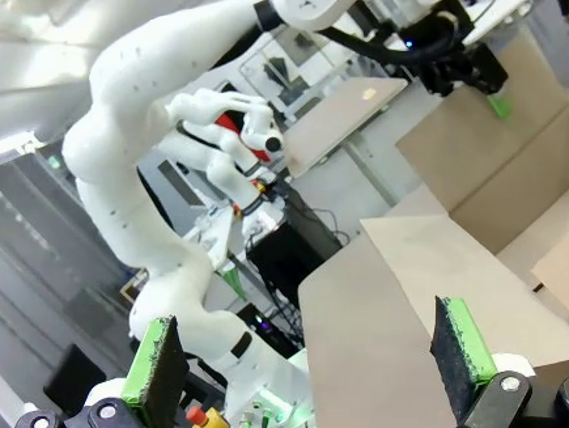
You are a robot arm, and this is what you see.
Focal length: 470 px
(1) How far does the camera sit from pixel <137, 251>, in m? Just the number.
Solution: 0.81
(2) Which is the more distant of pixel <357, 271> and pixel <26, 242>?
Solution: pixel <26, 242>
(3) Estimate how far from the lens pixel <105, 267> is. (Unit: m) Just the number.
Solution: 4.51
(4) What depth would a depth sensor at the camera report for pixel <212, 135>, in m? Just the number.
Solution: 2.09
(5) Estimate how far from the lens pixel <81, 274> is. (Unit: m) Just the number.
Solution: 4.10
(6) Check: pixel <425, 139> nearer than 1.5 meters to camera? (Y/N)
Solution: Y.
